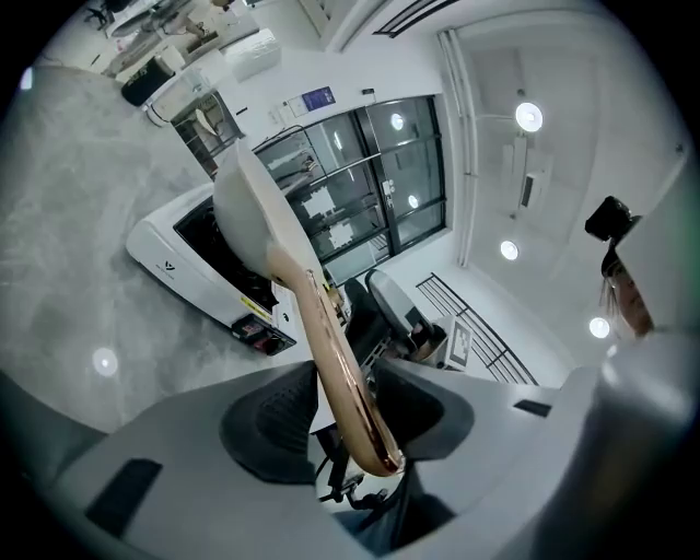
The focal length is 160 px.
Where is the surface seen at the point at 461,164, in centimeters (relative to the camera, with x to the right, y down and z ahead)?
(262.0, -261.8, 285.1)

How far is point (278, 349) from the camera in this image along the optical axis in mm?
282

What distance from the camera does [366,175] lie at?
281.2 cm

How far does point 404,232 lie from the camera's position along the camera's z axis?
4.027 metres

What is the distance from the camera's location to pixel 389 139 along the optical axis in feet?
8.236

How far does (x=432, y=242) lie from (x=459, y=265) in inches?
63.72

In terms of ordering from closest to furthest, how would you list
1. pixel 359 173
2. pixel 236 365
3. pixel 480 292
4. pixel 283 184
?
pixel 236 365 < pixel 283 184 < pixel 359 173 < pixel 480 292

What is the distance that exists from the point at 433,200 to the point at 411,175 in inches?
40.40

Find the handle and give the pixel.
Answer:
(327, 339)

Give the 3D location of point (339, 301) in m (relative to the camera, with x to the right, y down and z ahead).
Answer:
(-0.141, 0.508, 3.811)

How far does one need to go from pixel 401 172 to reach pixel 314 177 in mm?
1855

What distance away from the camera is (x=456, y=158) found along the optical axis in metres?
2.738

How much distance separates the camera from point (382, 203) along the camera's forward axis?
325.5 cm

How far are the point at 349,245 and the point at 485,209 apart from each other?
3.722 meters

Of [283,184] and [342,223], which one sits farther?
[342,223]

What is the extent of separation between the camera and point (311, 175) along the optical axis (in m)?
2.137

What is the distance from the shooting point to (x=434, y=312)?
4.072m

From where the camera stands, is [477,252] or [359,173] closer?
[359,173]
